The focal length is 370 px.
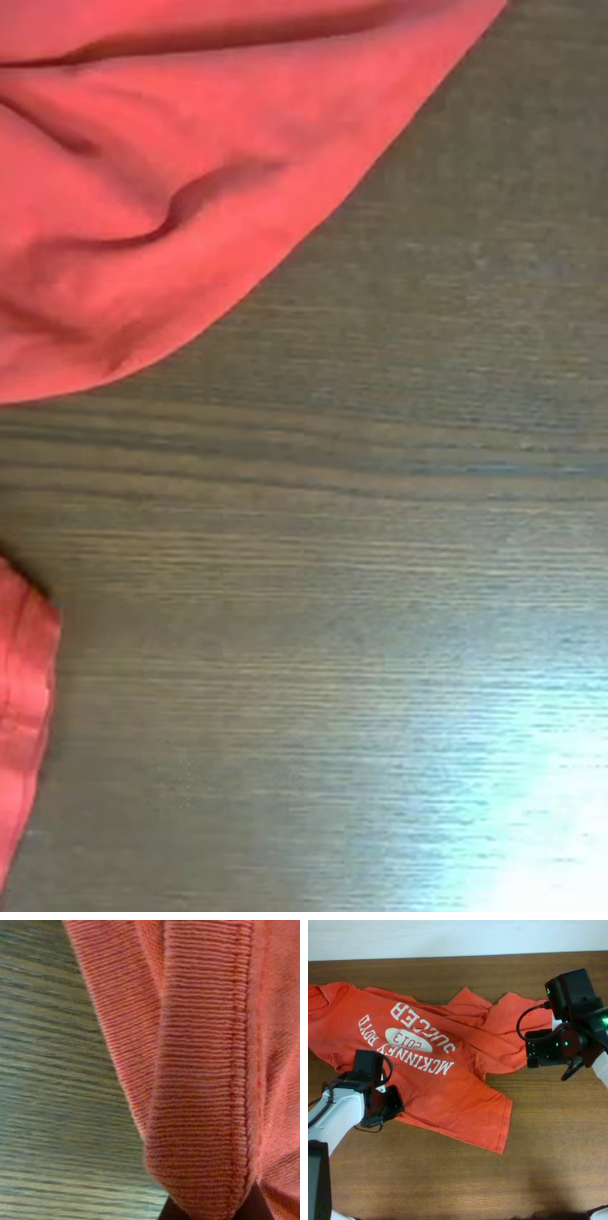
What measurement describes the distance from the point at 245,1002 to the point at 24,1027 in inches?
1.84

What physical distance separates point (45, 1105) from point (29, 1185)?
0.071 feet

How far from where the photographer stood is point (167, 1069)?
8.0 centimetres

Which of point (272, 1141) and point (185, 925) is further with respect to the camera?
point (272, 1141)

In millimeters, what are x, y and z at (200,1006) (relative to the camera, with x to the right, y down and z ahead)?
(11, -13, 76)

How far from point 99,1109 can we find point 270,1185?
5.0 centimetres

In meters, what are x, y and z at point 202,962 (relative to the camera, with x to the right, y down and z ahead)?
(0.011, -0.022, 0.074)

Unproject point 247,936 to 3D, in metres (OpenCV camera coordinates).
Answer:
(0.020, -0.028, 0.073)

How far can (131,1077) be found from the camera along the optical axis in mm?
86

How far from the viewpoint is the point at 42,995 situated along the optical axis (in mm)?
81

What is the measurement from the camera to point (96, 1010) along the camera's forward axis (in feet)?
0.268

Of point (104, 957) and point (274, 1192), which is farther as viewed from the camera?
point (274, 1192)

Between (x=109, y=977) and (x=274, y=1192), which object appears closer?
(x=109, y=977)

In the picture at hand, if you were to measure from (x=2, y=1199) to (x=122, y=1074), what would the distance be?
0.044 meters

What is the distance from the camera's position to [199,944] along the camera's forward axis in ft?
0.239

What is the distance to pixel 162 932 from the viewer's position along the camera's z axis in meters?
0.075

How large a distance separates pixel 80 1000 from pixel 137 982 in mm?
12

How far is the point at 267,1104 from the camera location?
0.090 m

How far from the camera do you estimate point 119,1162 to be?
0.096 m

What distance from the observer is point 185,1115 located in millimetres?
81
